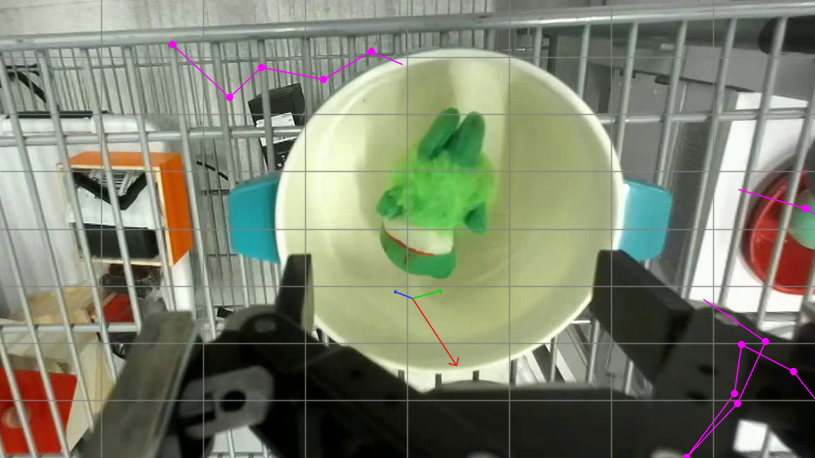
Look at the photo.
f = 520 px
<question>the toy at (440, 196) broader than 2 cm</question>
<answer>Yes</answer>
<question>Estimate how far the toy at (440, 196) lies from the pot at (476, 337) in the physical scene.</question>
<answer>Straight line: 6.2 cm.</answer>
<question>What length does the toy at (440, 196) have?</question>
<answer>Approximately 6.4 cm.</answer>
